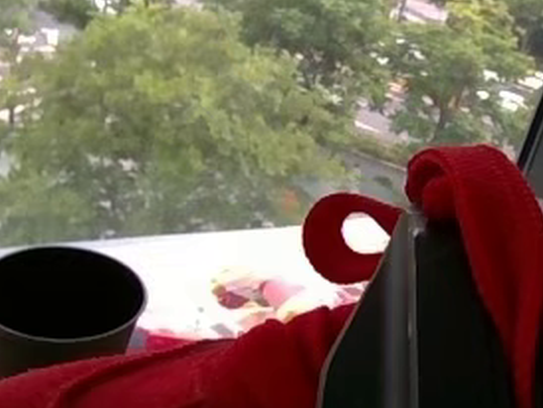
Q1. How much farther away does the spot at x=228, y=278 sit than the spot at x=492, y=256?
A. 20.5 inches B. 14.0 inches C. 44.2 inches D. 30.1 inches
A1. D

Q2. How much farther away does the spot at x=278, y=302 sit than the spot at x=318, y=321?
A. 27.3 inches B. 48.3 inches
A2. A

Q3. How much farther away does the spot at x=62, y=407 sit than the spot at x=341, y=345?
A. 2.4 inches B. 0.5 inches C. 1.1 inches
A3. C

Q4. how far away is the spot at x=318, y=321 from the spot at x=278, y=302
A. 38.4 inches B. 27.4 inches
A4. B

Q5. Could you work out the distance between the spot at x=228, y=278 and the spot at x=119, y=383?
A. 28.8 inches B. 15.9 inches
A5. A

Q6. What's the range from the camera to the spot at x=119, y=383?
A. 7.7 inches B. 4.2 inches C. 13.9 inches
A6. B

